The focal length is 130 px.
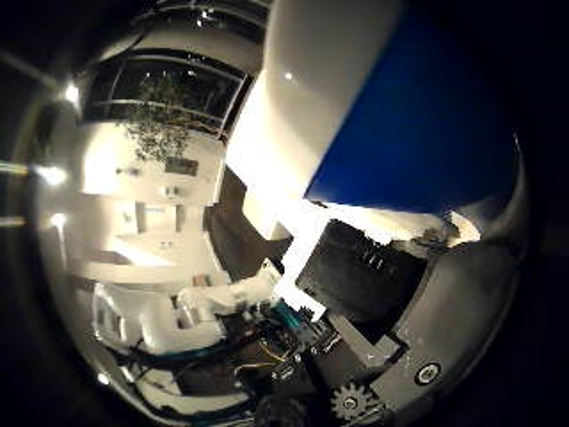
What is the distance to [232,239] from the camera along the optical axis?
8.218 ft

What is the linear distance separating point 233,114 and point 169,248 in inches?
138.27

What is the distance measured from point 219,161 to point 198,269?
8.102ft

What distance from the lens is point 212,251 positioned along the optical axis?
3.150 metres

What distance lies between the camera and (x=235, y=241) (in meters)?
2.402

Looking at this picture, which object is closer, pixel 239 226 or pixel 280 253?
pixel 280 253

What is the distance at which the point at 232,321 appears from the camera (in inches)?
18.45

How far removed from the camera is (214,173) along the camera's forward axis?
287.0 cm

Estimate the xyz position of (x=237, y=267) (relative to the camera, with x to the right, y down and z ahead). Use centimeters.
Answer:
(-84.5, 104.1, 229.3)

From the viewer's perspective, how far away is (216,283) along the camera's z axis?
2306 millimetres

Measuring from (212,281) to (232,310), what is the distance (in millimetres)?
2588

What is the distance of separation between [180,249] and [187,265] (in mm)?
573

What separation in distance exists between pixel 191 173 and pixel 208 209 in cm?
114.1

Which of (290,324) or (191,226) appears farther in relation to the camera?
(191,226)

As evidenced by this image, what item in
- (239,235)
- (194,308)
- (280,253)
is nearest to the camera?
(194,308)

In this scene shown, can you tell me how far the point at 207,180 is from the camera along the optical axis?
9.278 feet

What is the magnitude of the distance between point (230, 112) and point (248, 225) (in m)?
2.527

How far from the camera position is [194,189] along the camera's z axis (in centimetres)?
272.1

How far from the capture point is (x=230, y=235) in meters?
2.590

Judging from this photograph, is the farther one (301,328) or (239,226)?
(239,226)

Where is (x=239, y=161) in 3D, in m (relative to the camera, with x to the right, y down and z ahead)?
(-0.334, -0.372, 0.956)

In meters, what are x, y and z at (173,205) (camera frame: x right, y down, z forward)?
(-2.481, -0.116, 2.520)

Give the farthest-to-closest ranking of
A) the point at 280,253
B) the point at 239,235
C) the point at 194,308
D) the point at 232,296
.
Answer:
1. the point at 239,235
2. the point at 280,253
3. the point at 232,296
4. the point at 194,308
